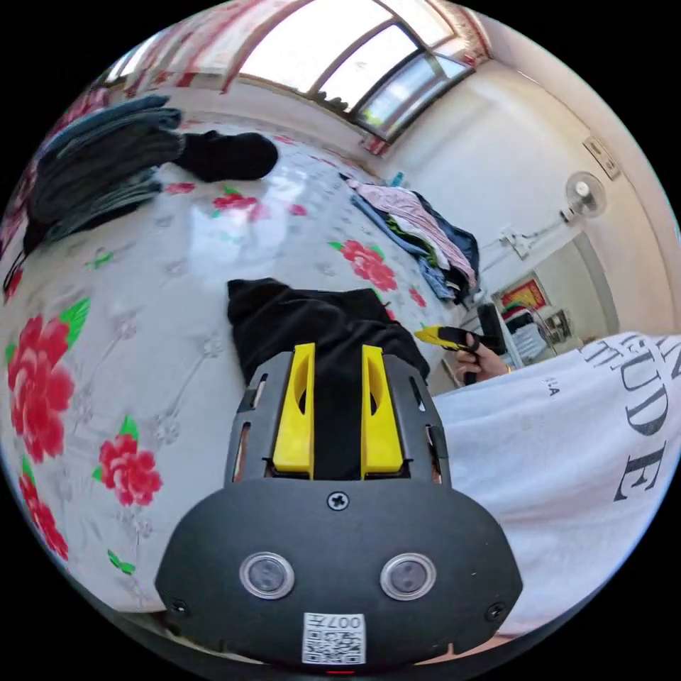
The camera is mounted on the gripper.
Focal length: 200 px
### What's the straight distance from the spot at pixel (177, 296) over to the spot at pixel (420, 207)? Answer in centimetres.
~131.3 centimeters

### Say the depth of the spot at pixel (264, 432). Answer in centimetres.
~7.0 centimeters

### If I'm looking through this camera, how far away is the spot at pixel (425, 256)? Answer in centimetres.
~91.4 centimeters

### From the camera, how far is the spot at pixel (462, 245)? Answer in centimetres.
~111.6 centimeters

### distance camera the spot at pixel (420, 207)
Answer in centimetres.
~100.4 centimeters

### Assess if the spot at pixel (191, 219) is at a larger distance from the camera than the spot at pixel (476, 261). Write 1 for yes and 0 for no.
0

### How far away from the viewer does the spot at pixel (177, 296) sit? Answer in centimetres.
~23.9 centimeters

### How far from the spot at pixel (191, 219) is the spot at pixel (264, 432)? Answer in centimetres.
~48.9 centimeters

